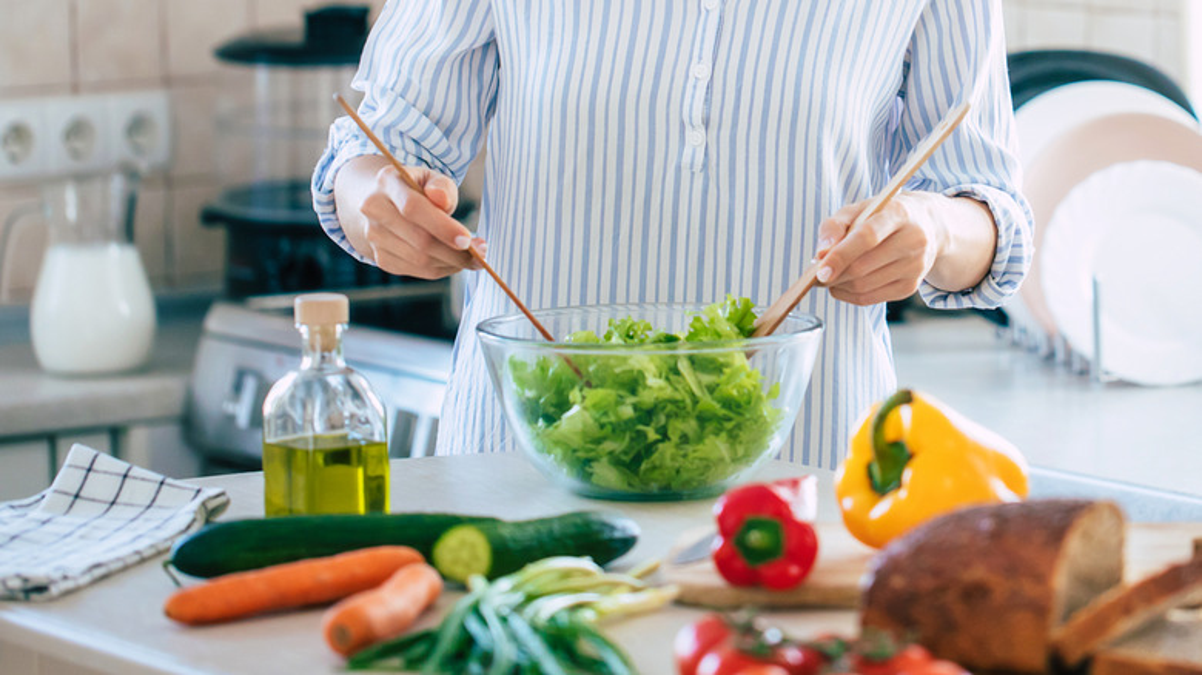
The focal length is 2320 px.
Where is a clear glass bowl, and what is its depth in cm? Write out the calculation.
Position in the image: (646, 399)
Opposite edges: (498, 393), (800, 402)
Size in the image = sqrt((800 - 498)^2 + (402 - 393)^2) = 302 px
Actual size ≈ 21.5 cm
Depth = focal length * actual size / size in the image = 2320 * 21.5 / 302 = 165.2 cm
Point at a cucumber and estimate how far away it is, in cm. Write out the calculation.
Position in the image: (305, 538)
Opposite edges: (170, 557), (496, 520)
Size in the image = sqrt((496 - 170)^2 + (557 - 520)^2) = 328 px
Actual size ≈ 21.0 cm
Depth = focal length * actual size / size in the image = 2320 * 21.0 / 328 = 148.5 cm
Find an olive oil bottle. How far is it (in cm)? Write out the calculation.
Position in the image: (324, 426)
Opposite edges: (319, 293), (325, 512)
Size in the image = sqrt((325 - 319)^2 + (512 - 293)^2) = 219 px
Actual size ≈ 14.8 cm
Depth = focal length * actual size / size in the image = 2320 * 14.8 / 219 = 156.8 cm
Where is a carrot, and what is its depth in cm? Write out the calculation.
Position in the image: (287, 586)
Opposite edges: (164, 611), (423, 558)
Size in the image = sqrt((423 - 164)^2 + (611 - 558)^2) = 264 px
Actual size ≈ 16.2 cm
Depth = focal length * actual size / size in the image = 2320 * 16.2 / 264 = 142.4 cm
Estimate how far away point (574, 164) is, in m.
1.94
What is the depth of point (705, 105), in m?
1.91
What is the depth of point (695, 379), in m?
1.64
